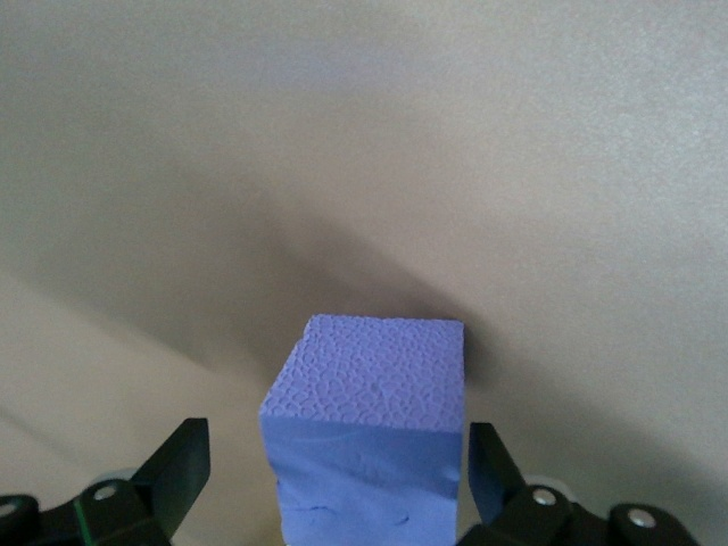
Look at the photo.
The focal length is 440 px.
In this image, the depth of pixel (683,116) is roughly 12.4 cm.
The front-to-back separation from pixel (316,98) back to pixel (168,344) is 5.5 cm.
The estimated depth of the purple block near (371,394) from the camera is 12.7 cm.
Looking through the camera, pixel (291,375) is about 13.4 cm away.
